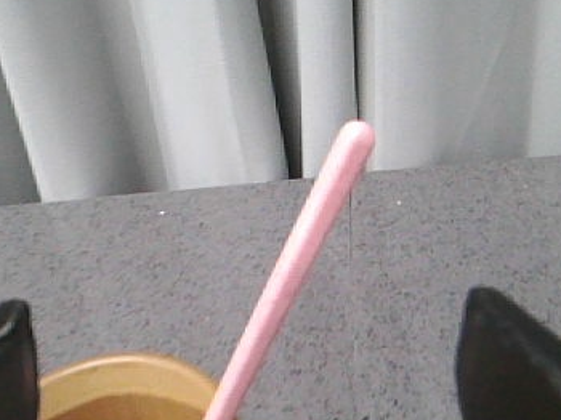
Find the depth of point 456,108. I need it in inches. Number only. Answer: 21.4
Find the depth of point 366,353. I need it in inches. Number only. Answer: 16.4
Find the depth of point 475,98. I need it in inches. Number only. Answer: 21.5
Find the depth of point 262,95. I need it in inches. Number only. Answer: 21.1
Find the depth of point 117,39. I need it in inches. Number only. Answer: 21.5
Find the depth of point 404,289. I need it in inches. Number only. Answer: 17.8
